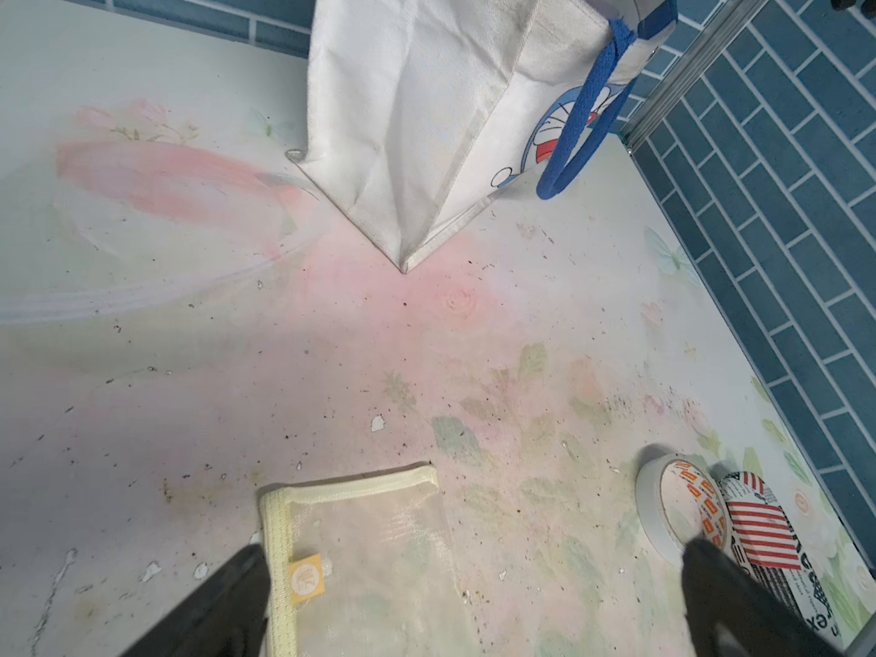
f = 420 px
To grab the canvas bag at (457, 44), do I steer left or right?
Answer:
Left
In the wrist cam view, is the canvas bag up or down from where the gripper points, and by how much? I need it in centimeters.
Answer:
10.8 cm up
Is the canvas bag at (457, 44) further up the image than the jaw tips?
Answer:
Yes
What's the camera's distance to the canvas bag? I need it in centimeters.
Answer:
27.6 cm
